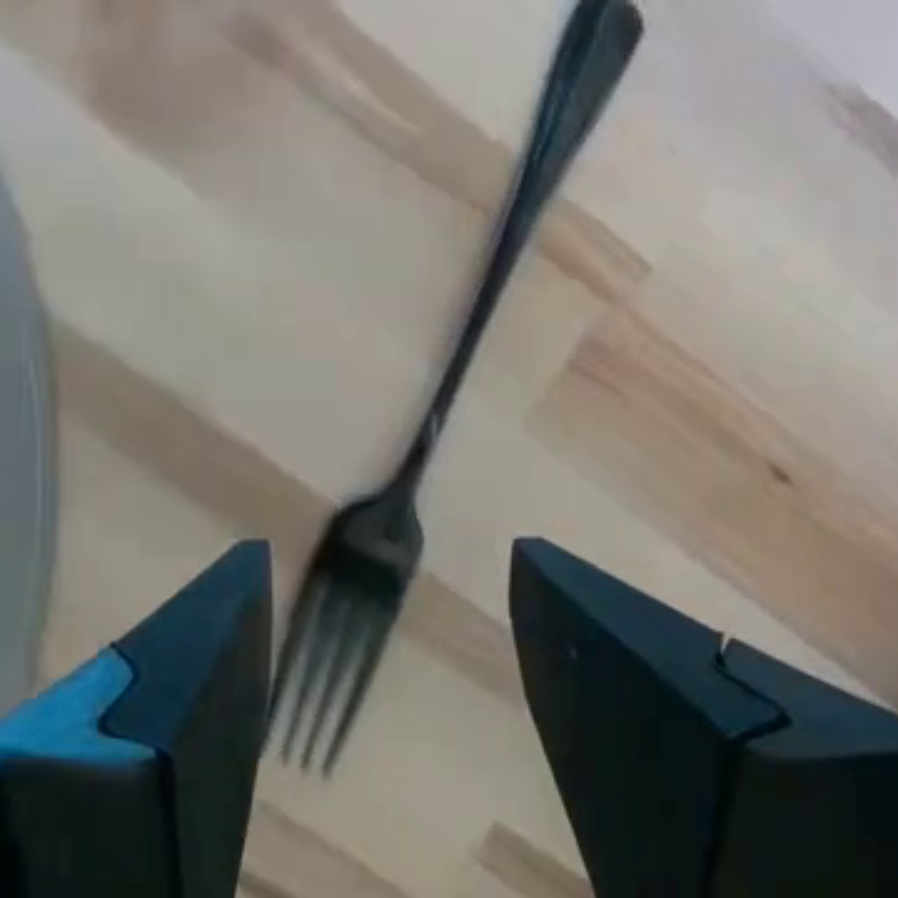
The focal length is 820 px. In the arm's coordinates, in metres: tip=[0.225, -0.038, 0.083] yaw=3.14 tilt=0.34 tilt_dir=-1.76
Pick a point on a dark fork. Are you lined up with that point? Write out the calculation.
Dark fork: pixel (367, 552)
Where the gripper would land: (344, 503)
Gap right in the image ≈ 0.006 m
Gap up in the image ≈ -0.013 m
Image right, in the arm's axes = (cos(yaw), sin(yaw)) = (cos(3.14), sin(3.14)) = (-1.000, 0.002)
Image up, in the arm's axes = (-sin(yaw), cos(yaw)) = (-0.002, -1.000)
Move = gap right × image right + gap up × image up = 0.006 × (-1.000, 0.002) + (-0.013) × (-0.002, -1.000) = (-0.006, 0.013) m
New position = tip + move = (0.225, -0.038) + (-0.006, 0.013) = (0.219, -0.025) m
Distance to move = √((-0.006)² + 0.013²) = 0.014 m
Lined up (within 0.02 m)? 0.014 < 0.02, so yes
